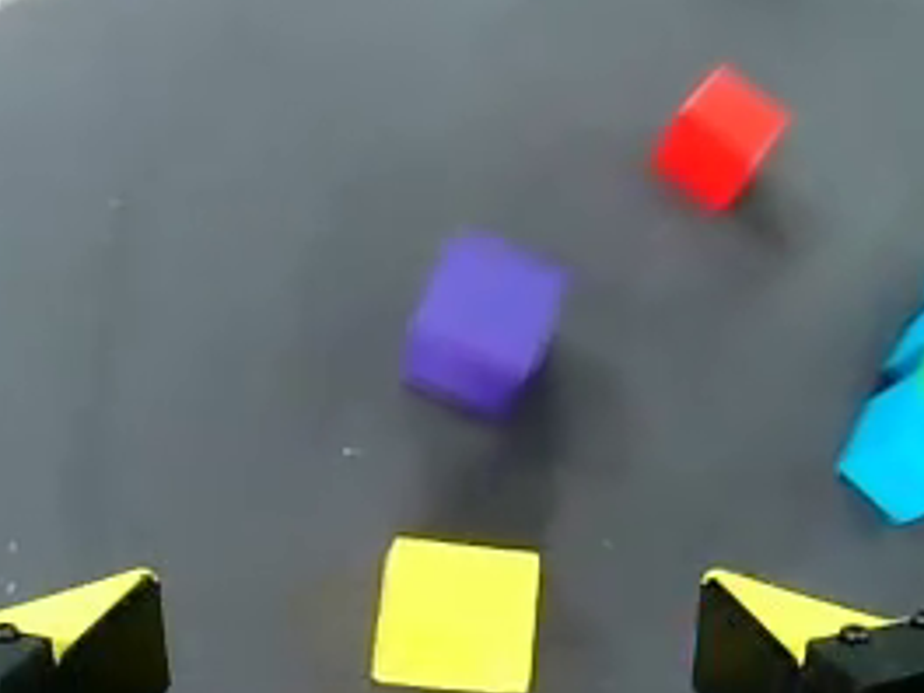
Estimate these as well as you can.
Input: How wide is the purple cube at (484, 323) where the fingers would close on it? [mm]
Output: 31 millimetres
